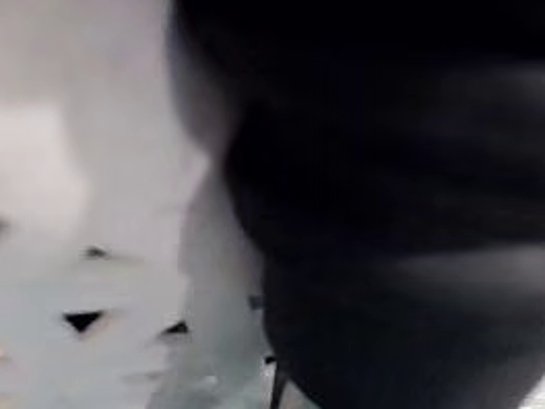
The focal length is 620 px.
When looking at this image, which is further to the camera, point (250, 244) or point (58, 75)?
point (250, 244)

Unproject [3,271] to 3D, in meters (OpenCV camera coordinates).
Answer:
(-0.028, 0.007, 0.061)

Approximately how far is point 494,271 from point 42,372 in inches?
2.09

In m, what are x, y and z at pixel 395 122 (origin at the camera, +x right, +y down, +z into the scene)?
(0.009, -0.006, 0.054)

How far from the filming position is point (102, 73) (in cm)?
5.6

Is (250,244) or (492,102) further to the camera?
(250,244)

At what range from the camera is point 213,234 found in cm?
7.3

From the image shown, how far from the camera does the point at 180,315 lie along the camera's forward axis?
7.6 centimetres

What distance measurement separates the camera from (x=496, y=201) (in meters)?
0.057

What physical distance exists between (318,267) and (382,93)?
0.018 m

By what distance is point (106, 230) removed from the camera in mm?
66

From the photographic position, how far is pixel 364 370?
0.234ft

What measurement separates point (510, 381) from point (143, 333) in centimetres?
4.2

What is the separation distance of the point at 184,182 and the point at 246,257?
15 millimetres

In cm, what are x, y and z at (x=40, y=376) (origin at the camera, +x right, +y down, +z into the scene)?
(-3.0, 2.2, 7.5)

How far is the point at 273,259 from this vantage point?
0.224 ft

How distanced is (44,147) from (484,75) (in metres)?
0.037

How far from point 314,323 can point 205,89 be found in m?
0.027

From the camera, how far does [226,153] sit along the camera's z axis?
6.7 cm

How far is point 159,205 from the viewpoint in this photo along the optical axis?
6.7 cm
